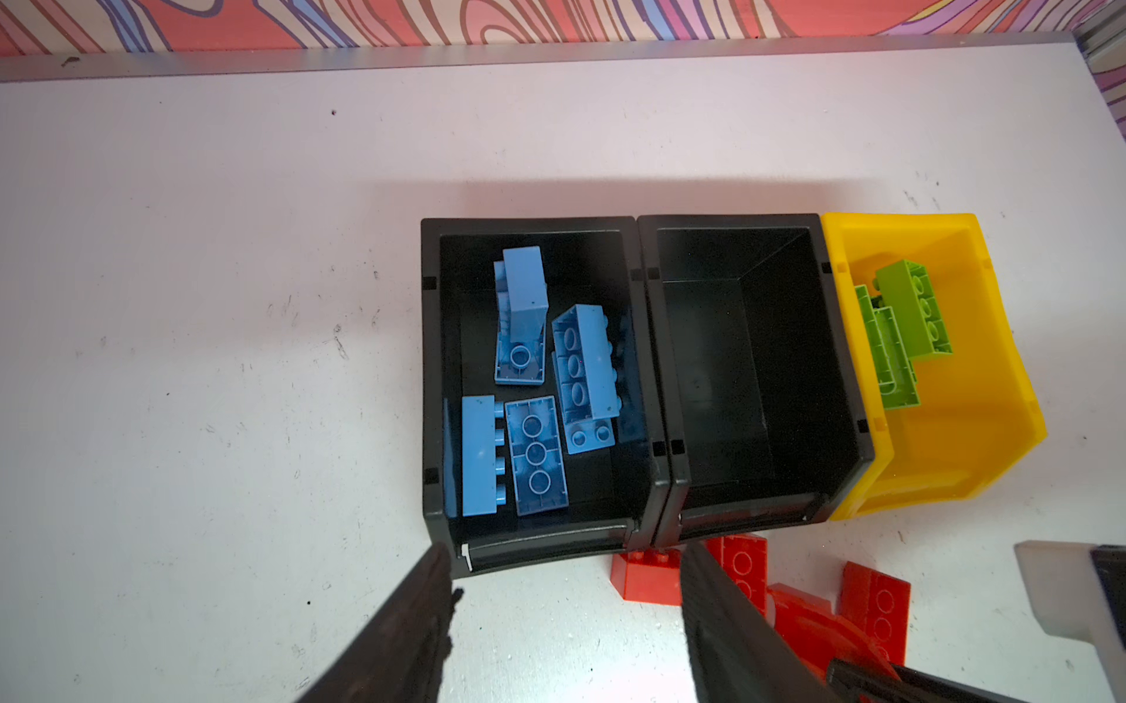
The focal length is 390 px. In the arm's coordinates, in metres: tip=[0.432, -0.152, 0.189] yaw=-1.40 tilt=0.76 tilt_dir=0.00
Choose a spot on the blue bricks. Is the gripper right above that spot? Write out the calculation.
Blue bricks: pixel (535, 455)
Spot straight below the gripper: (523, 506)
Error right in the image ≈ 0.007 m
Error up in the image ≈ 0.028 m
Image right, in the arm's axes = (cos(yaw), sin(yaw)) = (cos(-1.40), sin(-1.40)) = (0.170, -0.985)
Image up, in the arm's axes = (-sin(yaw), cos(yaw)) = (0.985, 0.170)
Move = error right × image right + error up × image up = 0.007 × (0.170, -0.985) + 0.028 × (0.985, 0.170) = (0.029, -0.002) m
Target = tip + move = (0.432, -0.152) + (0.029, -0.002) = (0.461, -0.154) m
Length of the move = √(0.029² + (-0.002)²) = 0.029 m
Lined up (within 0.02 m)? 0.029 ≥ 0.02, so no
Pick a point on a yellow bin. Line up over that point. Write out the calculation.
Yellow bin: pixel (974, 437)
Spot straight below the gripper: (523, 506)
Error right in the image ≈ 0.311 m
Error up in the image ≈ 0.039 m
Image right, in the arm's axes = (cos(yaw), sin(yaw)) = (cos(-1.40), sin(-1.40)) = (0.170, -0.985)
Image up, in the arm's axes = (-sin(yaw), cos(yaw)) = (0.985, 0.170)
Move = error right × image right + error up × image up = 0.311 × (0.170, -0.985) + 0.039 × (0.985, 0.170) = (0.091, -0.300) m
Target = tip + move = (0.432, -0.152) + (0.091, -0.300) = (0.523, -0.452) m
Length of the move = √(0.091² + (-0.300)²) = 0.313 m
Lined up before moving (within 0.02 m)? 0.313 ≥ 0.02, so no
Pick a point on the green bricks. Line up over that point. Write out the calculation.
Green bricks: pixel (907, 311)
Spot straight below the gripper: (523, 506)
Error right in the image ≈ 0.259 m
Error up in the image ≈ 0.118 m
Image right, in the arm's axes = (cos(yaw), sin(yaw)) = (cos(-1.40), sin(-1.40)) = (0.170, -0.985)
Image up, in the arm's axes = (-sin(yaw), cos(yaw)) = (0.985, 0.170)
Move = error right × image right + error up × image up = 0.259 × (0.170, -0.985) + 0.118 × (0.985, 0.170) = (0.160, -0.235) m
Target = tip + move = (0.432, -0.152) + (0.160, -0.235) = (0.592, -0.387) m
Length of the move = √(0.160² + (-0.235)²) = 0.284 m
Lined up before moving (within 0.02 m)? 0.284 ≥ 0.02, so no
